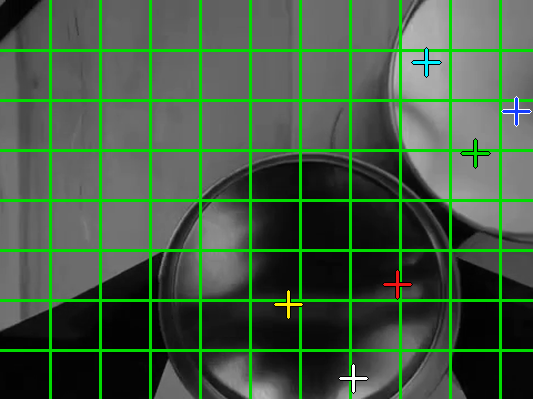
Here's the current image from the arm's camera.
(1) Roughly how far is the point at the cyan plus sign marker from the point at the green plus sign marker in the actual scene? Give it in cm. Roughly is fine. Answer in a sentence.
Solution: In the real scene, the point at the cyan plus sign marker and the point at the green plus sign marker are separated by 2 centimetres, point to point.
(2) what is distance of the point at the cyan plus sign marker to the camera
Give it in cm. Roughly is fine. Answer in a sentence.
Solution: Looking through the camera, the point at the cyan plus sign marker is about 8 centimetres away.
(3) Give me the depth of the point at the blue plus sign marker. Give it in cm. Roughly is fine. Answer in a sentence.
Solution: The distance from the camera to the point at the blue plus sign marker comes out to 7 centimetres.
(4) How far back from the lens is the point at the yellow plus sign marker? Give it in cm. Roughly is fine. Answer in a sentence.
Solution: The point at the yellow plus sign marker is at a depth of 8 centimetres.
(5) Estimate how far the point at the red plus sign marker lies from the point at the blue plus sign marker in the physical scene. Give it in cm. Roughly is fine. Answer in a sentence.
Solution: The point at the blue plus sign marker and the point at the red plus sign marker are 4 centimetres apart.
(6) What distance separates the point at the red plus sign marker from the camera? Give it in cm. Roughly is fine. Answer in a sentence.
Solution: Measured from the camera, the point at the red plus sign marker is 8 centimetres away.
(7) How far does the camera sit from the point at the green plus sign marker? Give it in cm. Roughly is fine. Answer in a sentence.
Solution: The z-distance from the camera to the point at the green plus sign marker is 8 centimetres.
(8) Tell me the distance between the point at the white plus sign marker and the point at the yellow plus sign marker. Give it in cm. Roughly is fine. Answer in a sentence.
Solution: The straight-line distance between the point at the white plus sign marker and the point at the yellow plus sign marker is 2 centimetres.
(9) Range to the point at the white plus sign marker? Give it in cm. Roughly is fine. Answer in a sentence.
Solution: From the viewpoint of this photo, the point at the white plus sign marker is 7 centimetres away.
